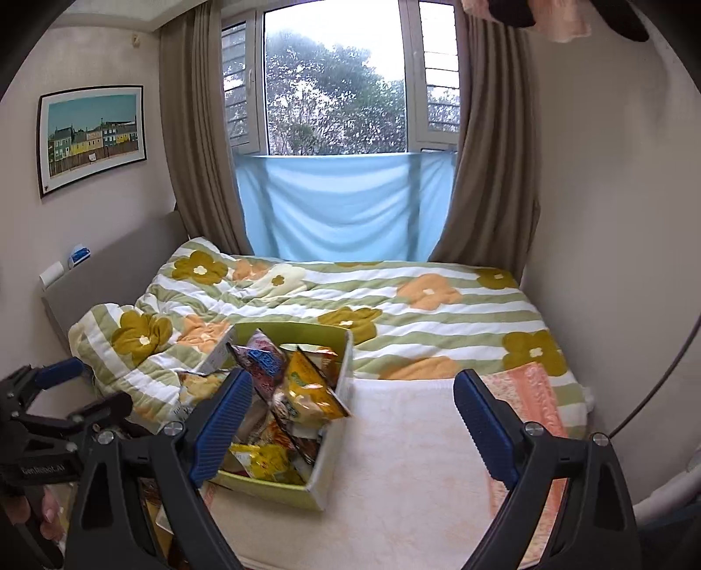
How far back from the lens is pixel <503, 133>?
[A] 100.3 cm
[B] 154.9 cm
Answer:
A
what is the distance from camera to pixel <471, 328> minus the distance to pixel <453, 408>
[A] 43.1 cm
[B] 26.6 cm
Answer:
A
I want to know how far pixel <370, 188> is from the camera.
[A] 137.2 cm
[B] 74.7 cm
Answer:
A
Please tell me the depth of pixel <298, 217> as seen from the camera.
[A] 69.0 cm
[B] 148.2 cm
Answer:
B
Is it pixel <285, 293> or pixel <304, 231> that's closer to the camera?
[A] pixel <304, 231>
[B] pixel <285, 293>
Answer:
B
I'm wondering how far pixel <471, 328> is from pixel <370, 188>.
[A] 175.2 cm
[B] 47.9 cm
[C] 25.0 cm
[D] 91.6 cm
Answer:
D
